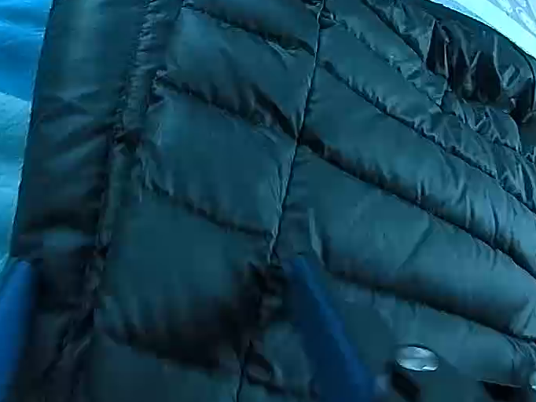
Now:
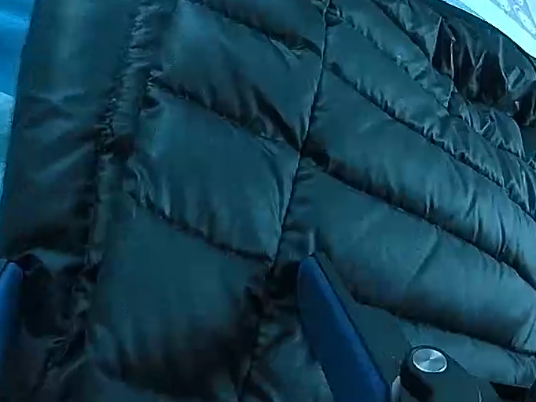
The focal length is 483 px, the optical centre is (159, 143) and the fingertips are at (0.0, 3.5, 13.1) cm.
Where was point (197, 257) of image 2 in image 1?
[200, 236]
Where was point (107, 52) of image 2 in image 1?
[116, 58]
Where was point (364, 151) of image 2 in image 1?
[356, 145]
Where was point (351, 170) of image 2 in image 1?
[345, 159]
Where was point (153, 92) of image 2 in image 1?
[158, 89]
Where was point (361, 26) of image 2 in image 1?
[354, 29]
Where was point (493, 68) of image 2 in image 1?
[488, 67]
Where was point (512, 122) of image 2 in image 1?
[508, 118]
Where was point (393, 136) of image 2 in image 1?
[384, 131]
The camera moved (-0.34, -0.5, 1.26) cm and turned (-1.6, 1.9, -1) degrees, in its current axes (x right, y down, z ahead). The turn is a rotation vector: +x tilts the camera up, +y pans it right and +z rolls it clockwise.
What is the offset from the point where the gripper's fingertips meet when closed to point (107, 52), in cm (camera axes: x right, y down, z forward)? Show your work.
Same point in image 1: (116, 58)
Lens distortion: small
Without the rotation = (116, 58) rotated by (1.6, -1.9, 1) degrees = (101, 43)
Shift in y = 43 − 52 = -9 px, too small to triangulate
Depth by eye ≈ 14.2 cm
Right of the camera = (x − centre x) × depth ÷ focal length = (107 − 159) × 14.2 ÷ 483 = -1.5 cm
Down from the camera = (y − centre y) × depth ÷ focal length = (52 − 143) × 14.2 ÷ 483 = -2.7 cm
Offset = (right, down, depth) − fingertips = (-1.5, -2.7, 14.2) − (0.0, 3.5, 13.1) = (-1.5, -6.2, 1.1) cm
Is that point where the fingertips would close? no
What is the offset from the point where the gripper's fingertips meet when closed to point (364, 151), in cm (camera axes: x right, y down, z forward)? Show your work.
Same point in image 1: (356, 145)
Lens distortion: large, but it has little effect on this depth
Without the rotation = (356, 145) rotated by (1.6, -1.9, 1) degrees = (338, 135)
Shift in x = 338 − 364 = -26 px
Pixels from centre = 338 − 159 = 179 px
Depth = (focal length × move right − pixels from centre × move ahead) ÷ shift = (483 × (-0.34) − 179 × 1.26) ÷ (-26) = (-164.22 − 225.54) ÷ (-26) = -389.76 ÷ (-26) = 15.0 cm
Right of the camera ≈ 6.8 cm
Down from the camera ≈ 0.3 cm
Offset = (right, down, depth) − fingertips = (6.8, 0.3, 15.0) − (0.0, 3.5, 13.1) = (6.8, -3.2, 1.9) cm
Is that point where the fingertips would close? no
